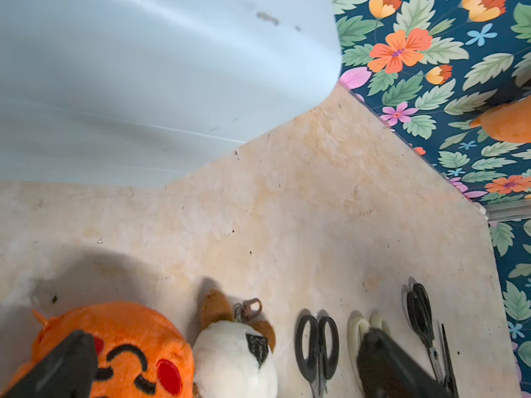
(1) Does the hand's line of travel pass the tiger plush at pixel (134, 364) at a distance of 2 inches or less?
Solution: No
(2) Tell me the distance between the camera and the tiger plush at pixel (134, 364). Report lengths in inches. No need to be exact. Leave out the unit.
Solution: 6
